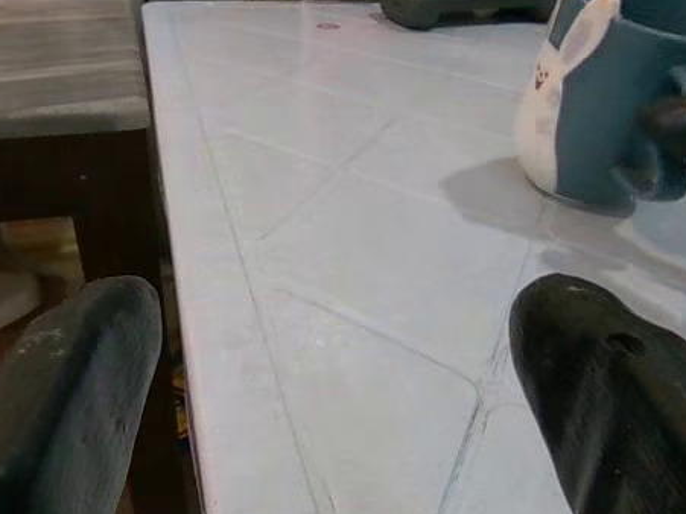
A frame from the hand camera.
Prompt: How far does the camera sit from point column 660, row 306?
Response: 261 millimeters

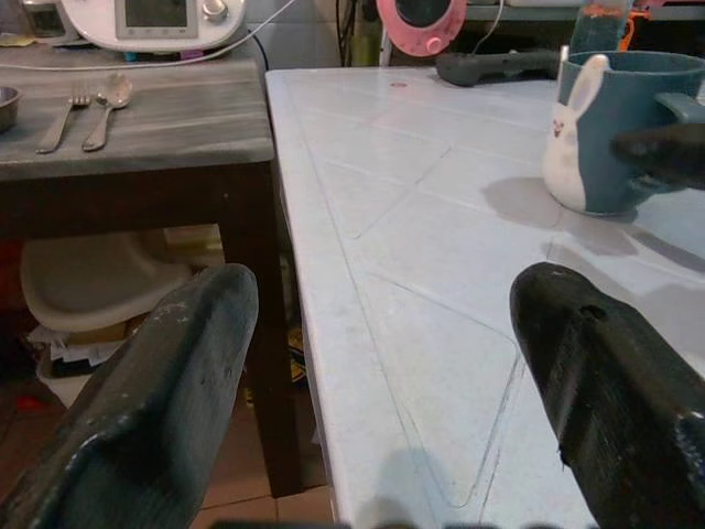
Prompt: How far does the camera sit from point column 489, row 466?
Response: 158 millimeters

